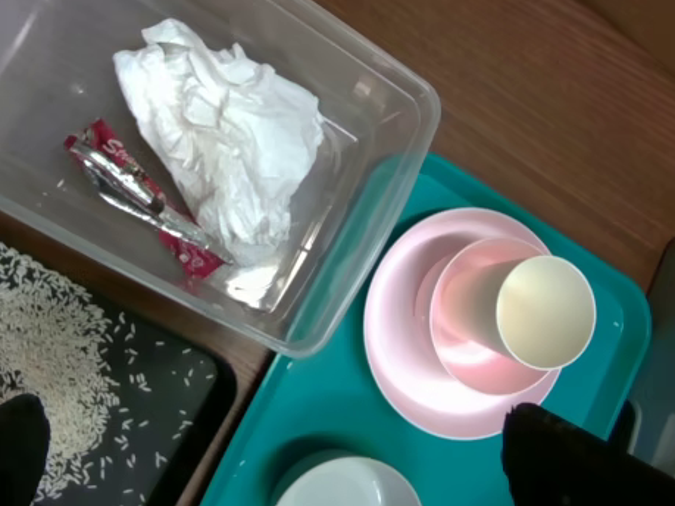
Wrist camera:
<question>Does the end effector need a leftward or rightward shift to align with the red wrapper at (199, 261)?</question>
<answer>left</answer>
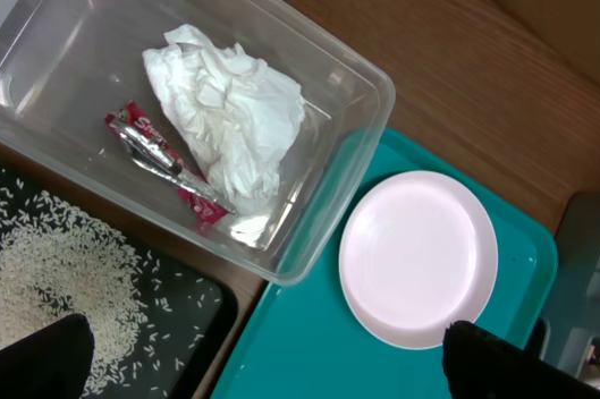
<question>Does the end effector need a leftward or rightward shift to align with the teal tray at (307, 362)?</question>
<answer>right</answer>
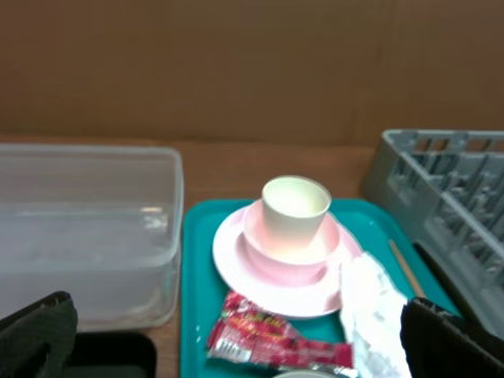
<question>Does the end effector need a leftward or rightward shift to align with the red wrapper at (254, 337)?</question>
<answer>right</answer>
